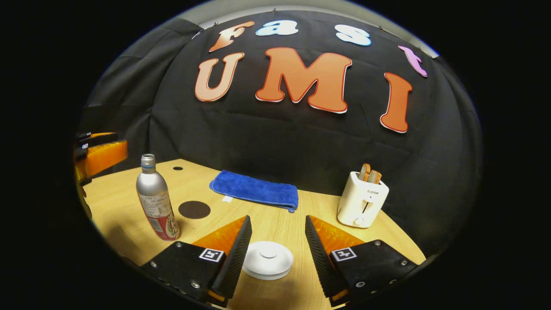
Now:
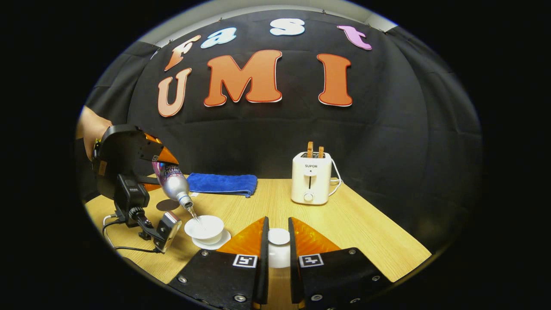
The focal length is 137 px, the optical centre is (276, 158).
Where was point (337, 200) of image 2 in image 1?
[377, 225]
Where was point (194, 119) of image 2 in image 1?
[238, 110]
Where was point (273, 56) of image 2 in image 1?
[343, 62]
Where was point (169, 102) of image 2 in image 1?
[210, 86]
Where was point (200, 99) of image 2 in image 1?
[250, 90]
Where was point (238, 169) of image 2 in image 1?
[278, 176]
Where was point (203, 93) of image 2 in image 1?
[256, 84]
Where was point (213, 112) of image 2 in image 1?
[263, 108]
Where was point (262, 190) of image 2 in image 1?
[304, 204]
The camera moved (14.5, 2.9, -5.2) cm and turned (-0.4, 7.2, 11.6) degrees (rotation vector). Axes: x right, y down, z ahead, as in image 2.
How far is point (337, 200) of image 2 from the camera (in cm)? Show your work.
Match in image 1: (377, 225)
Lens distortion: too large to triangulate
Estimated depth ≈ 43.2 cm
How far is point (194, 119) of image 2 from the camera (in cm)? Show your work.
Match in image 1: (238, 110)
Lens distortion: too large to triangulate
Estimated depth ≈ 60.9 cm
